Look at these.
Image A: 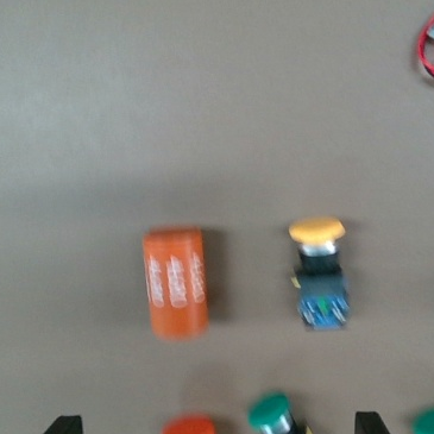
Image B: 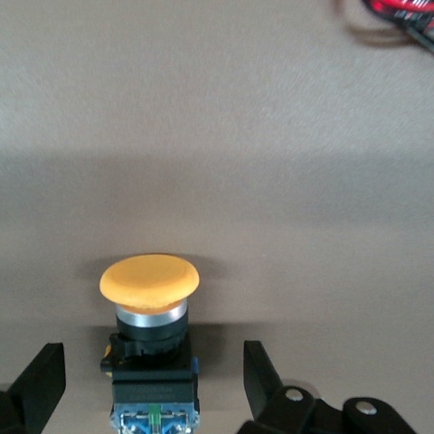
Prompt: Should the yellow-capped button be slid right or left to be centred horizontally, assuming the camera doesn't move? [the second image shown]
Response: right

